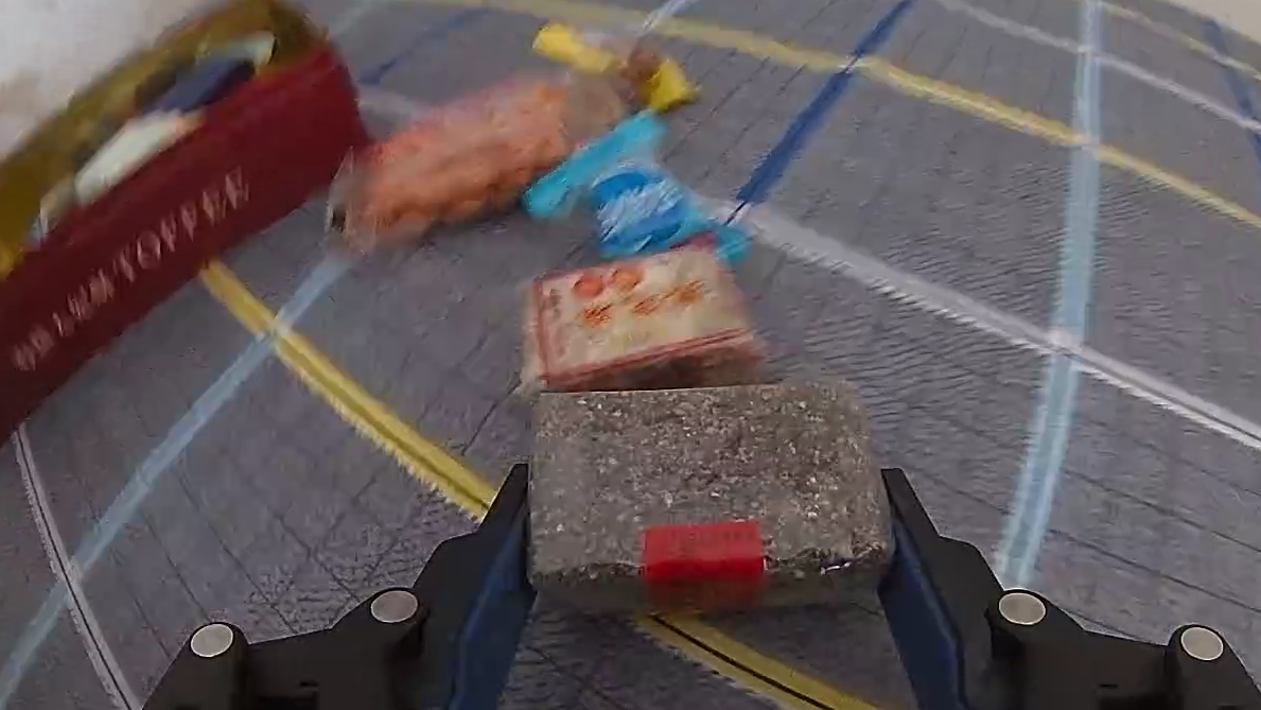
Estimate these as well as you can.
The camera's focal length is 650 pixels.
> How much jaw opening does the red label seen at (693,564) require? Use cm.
1.7
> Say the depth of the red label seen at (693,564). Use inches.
3.4
